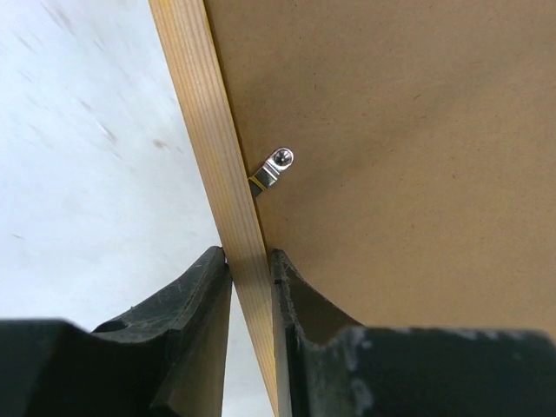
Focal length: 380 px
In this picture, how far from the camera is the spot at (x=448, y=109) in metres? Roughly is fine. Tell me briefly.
I'd say 0.18 metres.
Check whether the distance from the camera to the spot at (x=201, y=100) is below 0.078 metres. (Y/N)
N
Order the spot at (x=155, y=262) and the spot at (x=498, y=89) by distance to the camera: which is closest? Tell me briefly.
It's the spot at (x=498, y=89).
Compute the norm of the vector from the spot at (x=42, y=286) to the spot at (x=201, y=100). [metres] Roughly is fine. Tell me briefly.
Close to 0.21 metres.
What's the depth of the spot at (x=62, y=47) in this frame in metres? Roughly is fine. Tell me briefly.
Depth: 0.19 metres.
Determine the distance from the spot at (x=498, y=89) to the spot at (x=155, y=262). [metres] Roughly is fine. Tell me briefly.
Looks like 0.21 metres.
